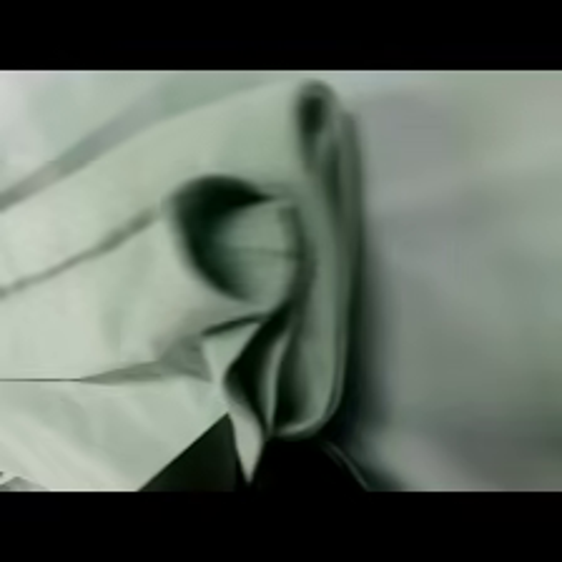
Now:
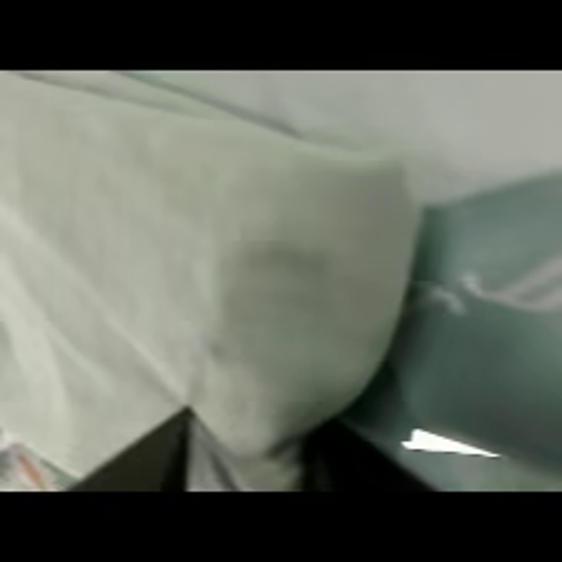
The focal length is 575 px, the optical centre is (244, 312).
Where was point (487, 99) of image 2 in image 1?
out of view
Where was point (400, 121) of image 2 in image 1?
out of view
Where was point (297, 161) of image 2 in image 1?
out of view
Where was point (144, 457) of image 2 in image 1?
on the gripper
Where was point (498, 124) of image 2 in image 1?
out of view
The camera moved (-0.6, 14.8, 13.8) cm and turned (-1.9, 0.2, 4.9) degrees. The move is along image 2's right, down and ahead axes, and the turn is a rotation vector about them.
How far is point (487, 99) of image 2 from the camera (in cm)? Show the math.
Match in image 1: out of view, so can't triangulate
Depth ~ 10.3 cm
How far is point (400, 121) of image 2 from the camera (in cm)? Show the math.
Match in image 1: out of view, so can't triangulate
Depth ~ 11.6 cm
